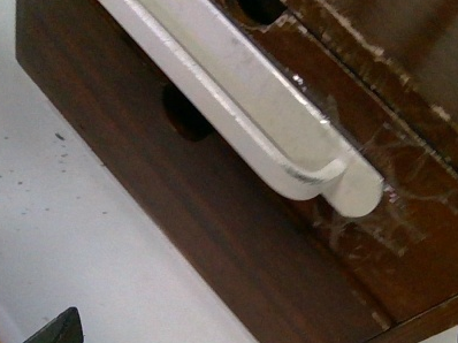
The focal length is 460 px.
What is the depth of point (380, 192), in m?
0.20
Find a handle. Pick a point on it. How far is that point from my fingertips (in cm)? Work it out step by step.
Where the fingertips would meet: pixel (260, 319), depth ≈ 10.0 cm
Handle: pixel (224, 74), depth ≈ 22.2 cm
Ahead = object depth - fingertip depth = 22.2 - 10.0 = 12.2 cm
Right of the fingertips ≈ -0.8 cm
Down from the fingertips ≈ -9.2 cm
Straight-line distance = √(ahead² + right² + down²) = √(12.2² + (-0.8)² + (-9.2)²) = 15.3 cm
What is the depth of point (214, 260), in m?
0.32
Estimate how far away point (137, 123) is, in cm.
30.1
